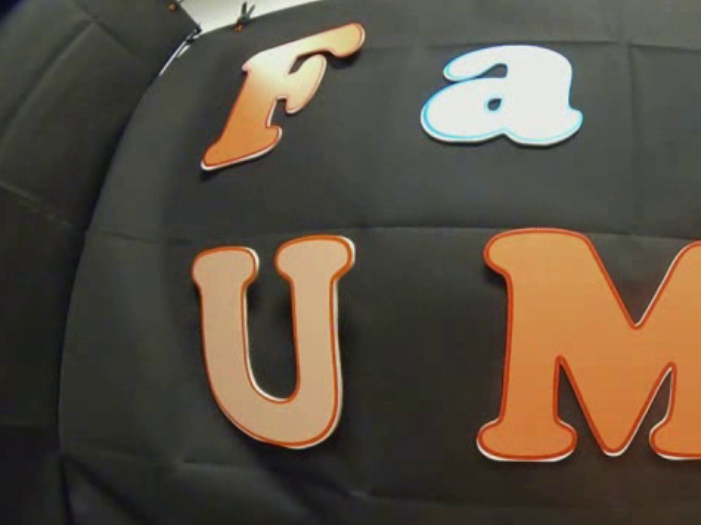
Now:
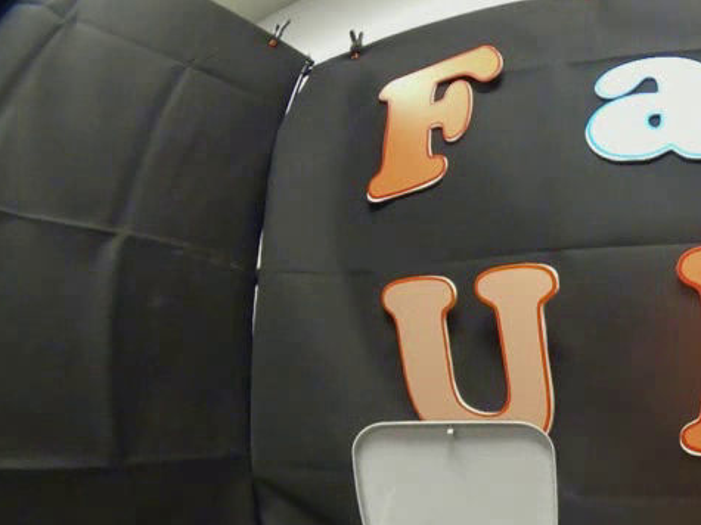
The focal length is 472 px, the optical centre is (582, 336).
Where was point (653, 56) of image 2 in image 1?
[512, 44]
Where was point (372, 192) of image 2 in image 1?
[207, 159]
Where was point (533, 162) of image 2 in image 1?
[365, 138]
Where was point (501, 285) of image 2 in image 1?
[299, 257]
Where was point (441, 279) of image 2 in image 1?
[247, 250]
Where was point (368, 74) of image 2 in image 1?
[243, 45]
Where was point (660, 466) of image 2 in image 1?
[456, 469]
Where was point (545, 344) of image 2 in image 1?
[335, 324]
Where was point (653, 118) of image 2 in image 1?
[492, 102]
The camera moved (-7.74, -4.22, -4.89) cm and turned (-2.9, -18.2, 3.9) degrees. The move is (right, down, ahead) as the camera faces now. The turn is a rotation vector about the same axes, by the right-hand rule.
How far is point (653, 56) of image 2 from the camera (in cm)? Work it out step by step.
Match in image 1: (512, 44)
Lens distortion: too large to triangulate
Estimated depth ≈ 73.5 cm
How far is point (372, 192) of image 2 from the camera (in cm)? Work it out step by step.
Match in image 1: (207, 159)
Lens distortion: too large to triangulate
Estimated depth ≈ 83.2 cm
